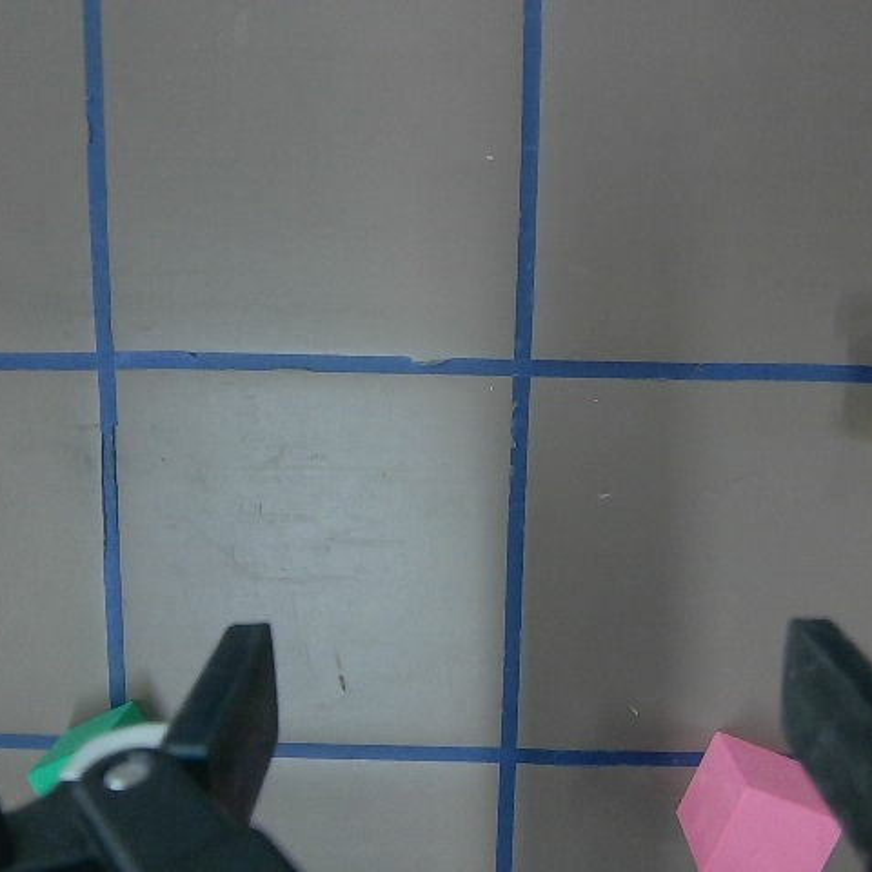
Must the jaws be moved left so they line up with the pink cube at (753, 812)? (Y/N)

N

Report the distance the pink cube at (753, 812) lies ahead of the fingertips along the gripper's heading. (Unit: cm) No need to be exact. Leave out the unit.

26

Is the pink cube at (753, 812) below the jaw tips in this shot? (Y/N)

Y

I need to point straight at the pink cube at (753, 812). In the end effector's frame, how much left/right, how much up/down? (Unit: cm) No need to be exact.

right by 14, then down by 22

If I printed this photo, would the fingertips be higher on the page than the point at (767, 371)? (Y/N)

N

